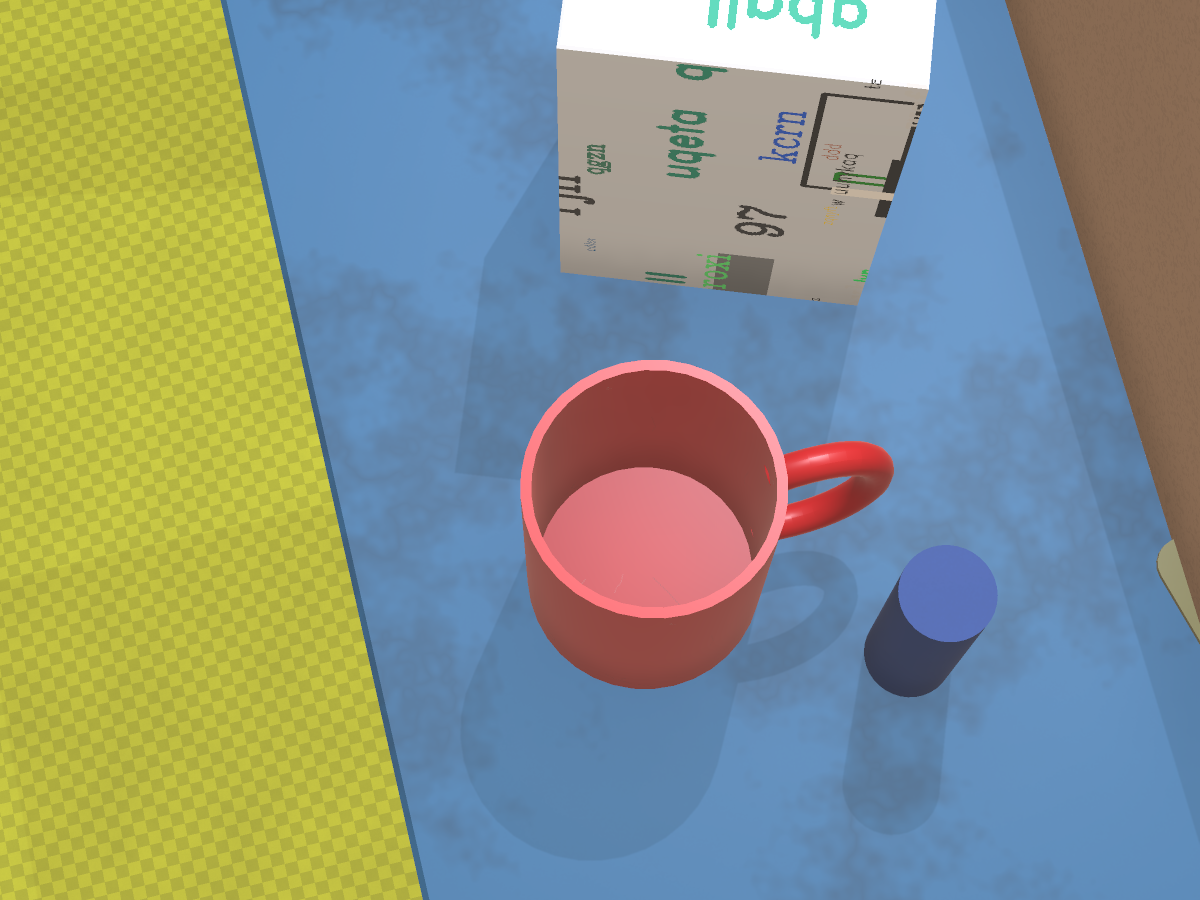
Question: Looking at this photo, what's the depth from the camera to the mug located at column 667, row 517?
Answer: 0.754 m

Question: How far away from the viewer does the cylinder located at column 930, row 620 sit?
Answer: 0.665 m

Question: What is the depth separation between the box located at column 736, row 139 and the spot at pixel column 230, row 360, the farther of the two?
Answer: 0.971 m

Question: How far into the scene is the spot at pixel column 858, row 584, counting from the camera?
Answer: 0.753 m

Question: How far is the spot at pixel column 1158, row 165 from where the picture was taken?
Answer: 0.692 m

